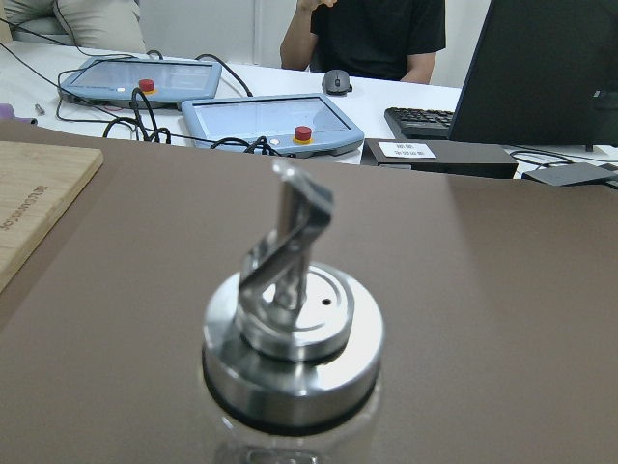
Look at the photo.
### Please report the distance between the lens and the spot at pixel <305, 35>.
139.2 cm.

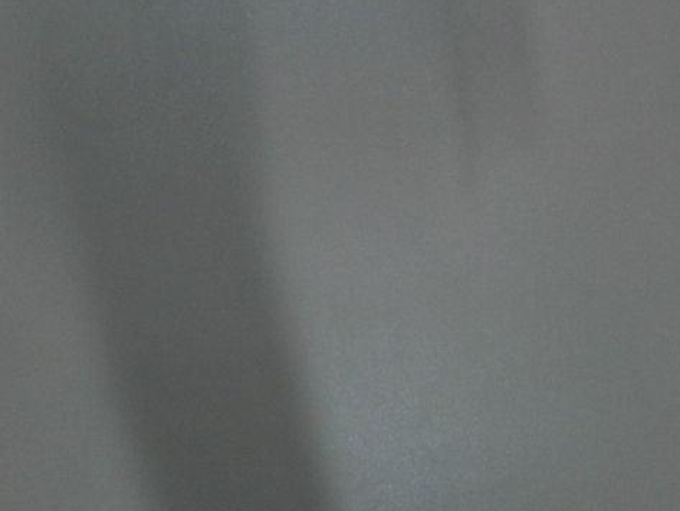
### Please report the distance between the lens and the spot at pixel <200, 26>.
32.6 cm.

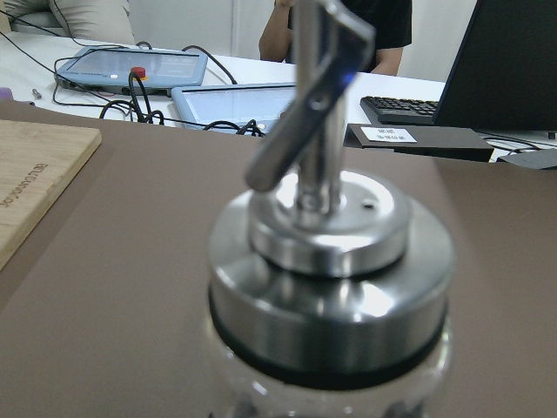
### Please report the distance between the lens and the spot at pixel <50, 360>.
24.3 cm.

